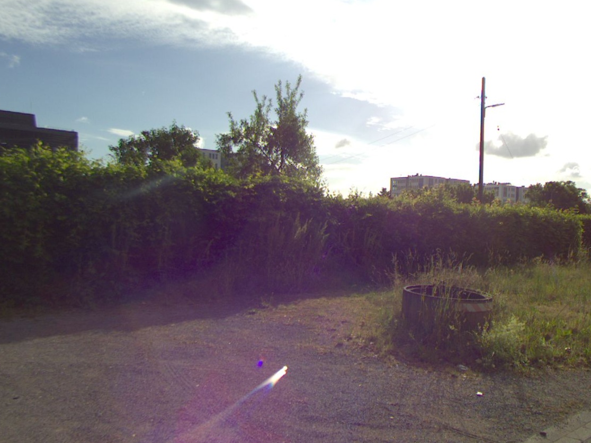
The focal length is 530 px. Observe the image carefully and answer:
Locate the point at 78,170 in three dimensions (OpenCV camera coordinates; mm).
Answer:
(-3524, -803, 8872)

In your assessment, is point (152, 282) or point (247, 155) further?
point (247, 155)

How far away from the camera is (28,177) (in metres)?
8.20

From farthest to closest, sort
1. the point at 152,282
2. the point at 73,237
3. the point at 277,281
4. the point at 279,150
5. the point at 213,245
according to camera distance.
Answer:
the point at 279,150
the point at 213,245
the point at 277,281
the point at 152,282
the point at 73,237

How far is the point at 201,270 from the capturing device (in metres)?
9.62

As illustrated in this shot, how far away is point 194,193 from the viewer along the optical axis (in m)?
9.72

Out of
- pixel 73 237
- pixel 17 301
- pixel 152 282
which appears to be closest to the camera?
pixel 17 301

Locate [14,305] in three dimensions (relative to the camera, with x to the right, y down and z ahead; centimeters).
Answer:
(-381, 110, 742)

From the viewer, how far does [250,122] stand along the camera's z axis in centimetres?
1770

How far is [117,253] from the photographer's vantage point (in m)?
8.89

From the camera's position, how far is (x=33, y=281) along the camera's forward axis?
26.6ft

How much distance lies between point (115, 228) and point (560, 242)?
641 inches

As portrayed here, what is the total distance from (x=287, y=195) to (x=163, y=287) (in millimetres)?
3284

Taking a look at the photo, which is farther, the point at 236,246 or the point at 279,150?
the point at 279,150

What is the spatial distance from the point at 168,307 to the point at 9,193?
2805mm

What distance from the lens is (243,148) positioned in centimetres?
1787

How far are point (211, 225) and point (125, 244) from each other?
1.85 metres

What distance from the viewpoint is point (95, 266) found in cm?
863

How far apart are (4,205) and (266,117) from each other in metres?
10.9

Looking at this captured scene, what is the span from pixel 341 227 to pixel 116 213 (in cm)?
508

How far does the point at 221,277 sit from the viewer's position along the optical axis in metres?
9.61

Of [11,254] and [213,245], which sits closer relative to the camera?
[11,254]

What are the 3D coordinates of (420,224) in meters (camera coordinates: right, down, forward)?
(3.27, 0.07, 13.57)
